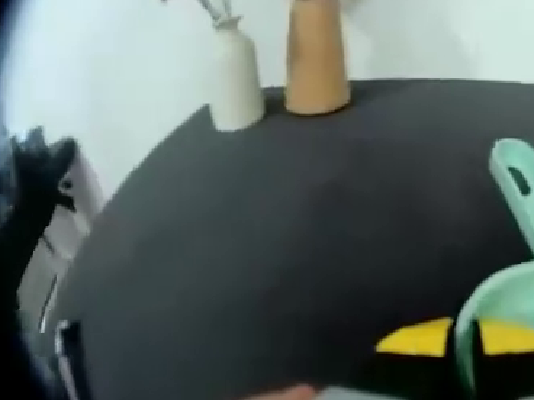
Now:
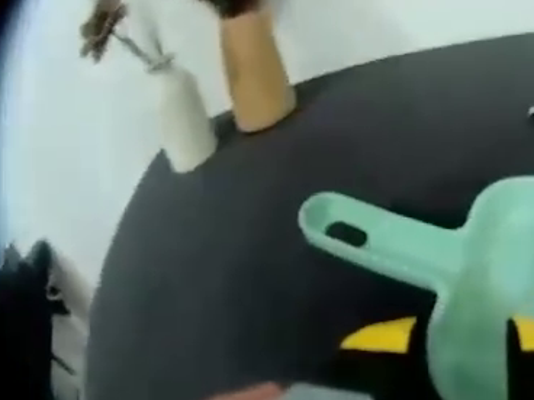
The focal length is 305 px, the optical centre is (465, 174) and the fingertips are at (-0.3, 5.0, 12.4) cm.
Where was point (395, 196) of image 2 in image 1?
[426, 218]
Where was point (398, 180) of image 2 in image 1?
[431, 205]
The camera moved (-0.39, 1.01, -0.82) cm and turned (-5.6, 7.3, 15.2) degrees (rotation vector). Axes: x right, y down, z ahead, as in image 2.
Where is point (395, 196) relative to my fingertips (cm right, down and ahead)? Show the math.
In image 1: (426, 218)
Lens distortion: small
With the camera's turn undone = (426, 218) rotated by (5.6, -7.3, -15.2) degrees = (396, 203)
Shift in y = 203 - 196 = 7 px, too small to triangulate
Estimated depth ~ 20.2 cm
Right of the camera = (x - centre x) * depth / focal length = (395 - 465) * 20.2 / 305 = -4.6 cm
Down from the camera = (y - centre y) * depth / focal length = (196 - 174) * 20.2 / 305 = 1.5 cm
Offset = (right, down, depth) - fingertips = (-4.6, 1.5, 20.2) - (-0.3, 5.0, 12.4) = (-4.3, -3.5, 7.8) cm
Would closing now pinch that exact spot? no
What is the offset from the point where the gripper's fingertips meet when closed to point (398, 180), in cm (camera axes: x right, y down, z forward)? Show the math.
In image 1: (431, 205)
Lens distortion: small
With the camera's turn undone = (431, 205) rotated by (5.6, -7.3, -15.2) degrees = (397, 189)
Shift in y = 189 - 180 = 9 px, too small to triangulate
Estimated depth ~ 21.5 cm
Right of the camera = (x - centre x) * depth / focal length = (398 - 465) * 21.5 / 305 = -4.7 cm
Down from the camera = (y - centre y) * depth / focal length = (180 - 174) * 21.5 / 305 = 0.4 cm
Offset = (right, down, depth) - fingertips = (-4.7, 0.4, 21.5) - (-0.3, 5.0, 12.4) = (-4.4, -4.6, 9.1) cm
Would closing now pinch that exact spot? no
